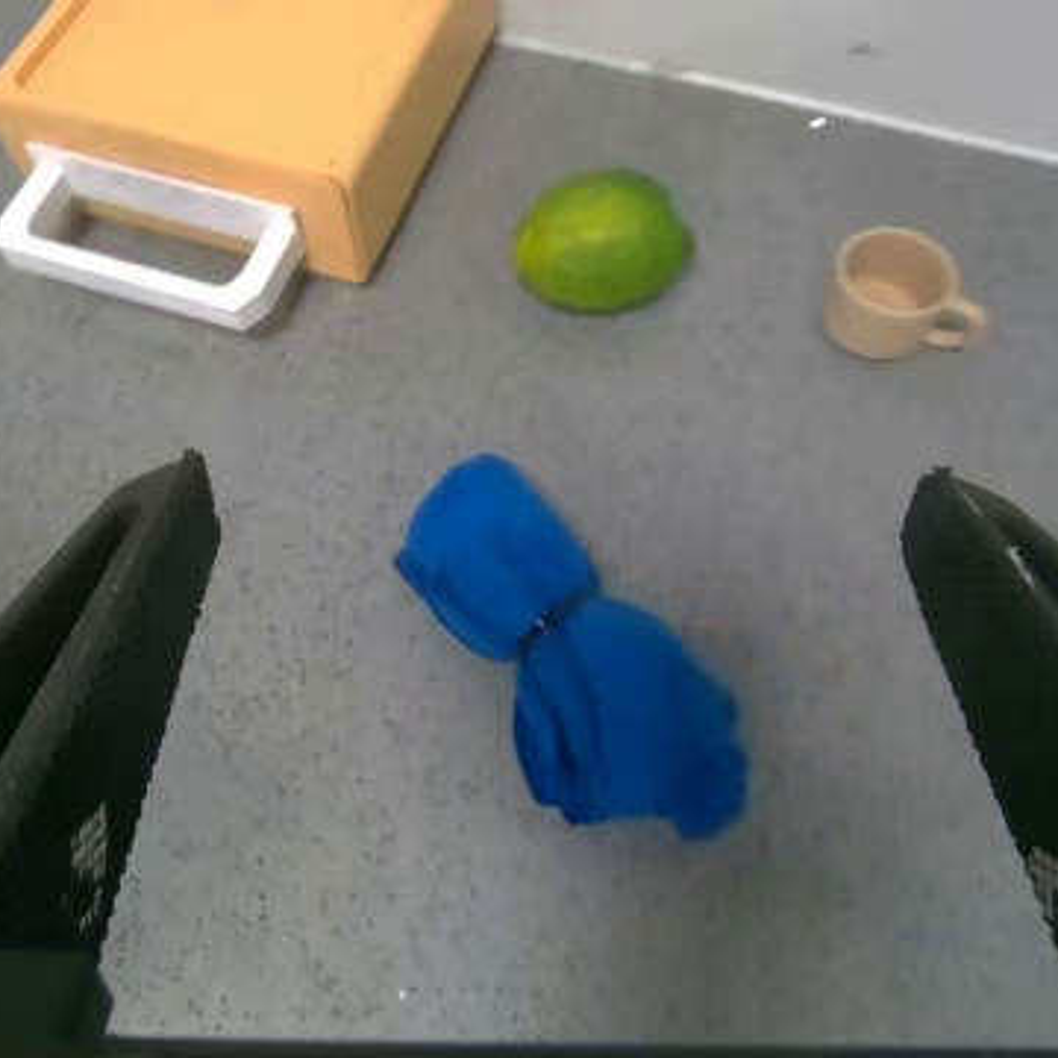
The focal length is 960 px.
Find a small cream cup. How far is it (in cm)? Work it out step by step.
Position in the image: (903, 289)
Endpoints: (824, 293), (962, 293)
Size in the image = 962 - 824 = 138 px
Actual size: about 6.1 cm
Distance = focal length * actual size / size in the image = 960 * 6.1 / 138 = 42.4 cm
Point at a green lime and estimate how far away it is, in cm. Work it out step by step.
Position in the image: (603, 242)
Endpoints: (526, 287), (671, 203)
Size in the image = sqrt((671 - 526)^2 + (287 - 203)^2) = 168 px
Actual size: about 7.8 cm
Distance = focal length * actual size / size in the image = 960 * 7.8 / 168 = 44.6 cm
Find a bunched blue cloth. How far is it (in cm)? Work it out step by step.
Position in the image: (577, 683)
Endpoints: (414, 515), (715, 833)
Size in the image = sqrt((715 - 414)^2 + (833 - 515)^2) = 438 px
Actual size: about 17.2 cm
Distance = focal length * actual size / size in the image = 960 * 17.2 / 438 = 37.7 cm
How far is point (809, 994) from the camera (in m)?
0.352
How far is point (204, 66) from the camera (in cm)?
47.0
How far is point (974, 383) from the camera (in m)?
0.463
